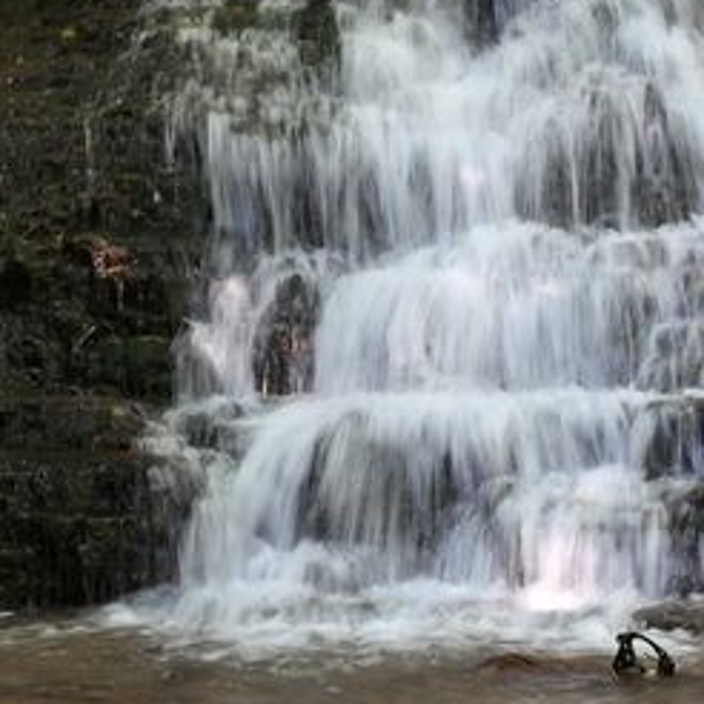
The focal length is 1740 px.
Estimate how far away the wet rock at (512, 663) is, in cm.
489.1
